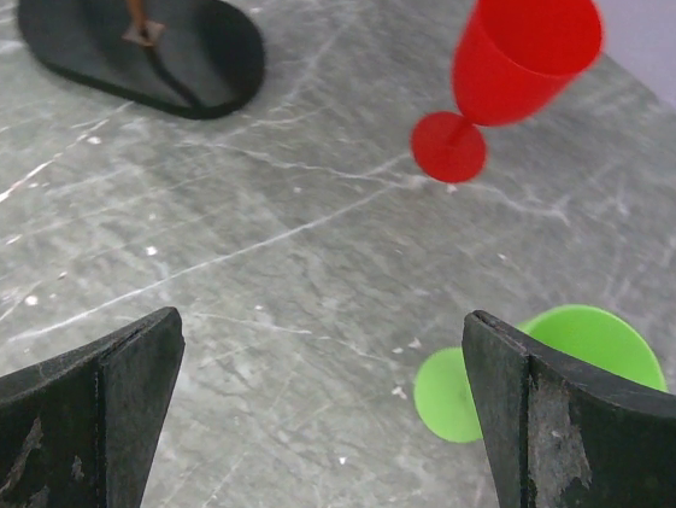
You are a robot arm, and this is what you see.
Q: What's the depth of the surface at (564, 139) in this frame? Answer in millimetres. Roughly is fine.
A: about 470 millimeters
Q: For the surface at (559, 173) and the surface at (298, 373), whose distance to the camera is larger?
A: the surface at (559, 173)
Q: What distance is the surface at (30, 254) from the camera at? Answer in millimetres. Roughly is fine.
A: about 369 millimeters
